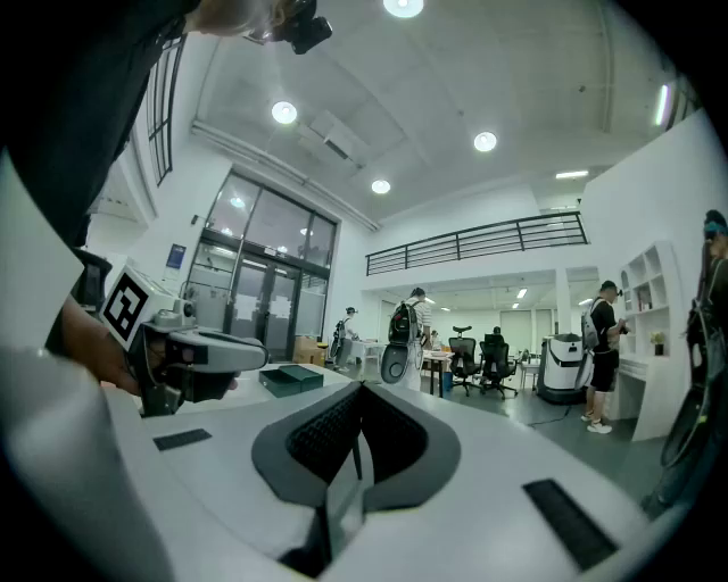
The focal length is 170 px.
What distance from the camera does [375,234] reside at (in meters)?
6.301

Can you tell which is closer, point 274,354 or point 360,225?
point 274,354

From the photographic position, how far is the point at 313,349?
4016 mm

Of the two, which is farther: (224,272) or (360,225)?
(360,225)

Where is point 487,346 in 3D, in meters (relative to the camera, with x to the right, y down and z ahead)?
(2.161, 0.865, 2.553)

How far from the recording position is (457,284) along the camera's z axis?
4335 millimetres

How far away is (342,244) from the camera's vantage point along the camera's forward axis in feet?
17.879

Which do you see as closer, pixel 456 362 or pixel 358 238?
pixel 456 362

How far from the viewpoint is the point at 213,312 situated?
2942mm

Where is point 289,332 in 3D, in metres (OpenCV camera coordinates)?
(-1.959, 0.953, 4.297)

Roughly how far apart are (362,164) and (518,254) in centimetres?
483.9

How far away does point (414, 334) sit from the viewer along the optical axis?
73.90 inches

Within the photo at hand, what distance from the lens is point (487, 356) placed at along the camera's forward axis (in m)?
2.555

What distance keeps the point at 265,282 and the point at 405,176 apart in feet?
17.029

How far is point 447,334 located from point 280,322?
6.699 metres

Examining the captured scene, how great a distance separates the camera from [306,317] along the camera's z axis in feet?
15.562

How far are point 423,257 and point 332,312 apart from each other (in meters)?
3.125
